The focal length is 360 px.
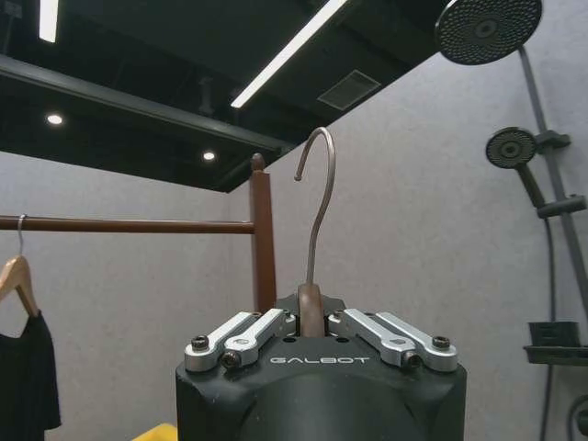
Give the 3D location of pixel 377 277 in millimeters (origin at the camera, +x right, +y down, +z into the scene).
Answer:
(357, 223, 1476)

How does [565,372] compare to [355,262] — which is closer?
[565,372]

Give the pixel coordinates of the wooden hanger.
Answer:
(310, 309)

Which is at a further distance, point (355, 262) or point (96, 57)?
point (96, 57)

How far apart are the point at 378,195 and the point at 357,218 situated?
0.142 meters

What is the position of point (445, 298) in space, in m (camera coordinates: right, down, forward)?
(0.534, 0.260, 1.236)

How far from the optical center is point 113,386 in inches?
81.94

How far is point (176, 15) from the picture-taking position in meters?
2.494

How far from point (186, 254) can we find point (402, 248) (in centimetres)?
161.9

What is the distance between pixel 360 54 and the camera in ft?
9.539

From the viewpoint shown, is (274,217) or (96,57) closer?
(274,217)

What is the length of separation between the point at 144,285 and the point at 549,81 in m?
2.270

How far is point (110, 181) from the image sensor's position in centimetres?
231.8

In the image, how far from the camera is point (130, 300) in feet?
7.332

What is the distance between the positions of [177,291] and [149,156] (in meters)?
1.971

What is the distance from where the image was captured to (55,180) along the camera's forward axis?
6.965 ft

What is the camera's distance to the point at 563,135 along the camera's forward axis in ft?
3.305

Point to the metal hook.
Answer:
(331,175)

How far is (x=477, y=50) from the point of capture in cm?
91.4
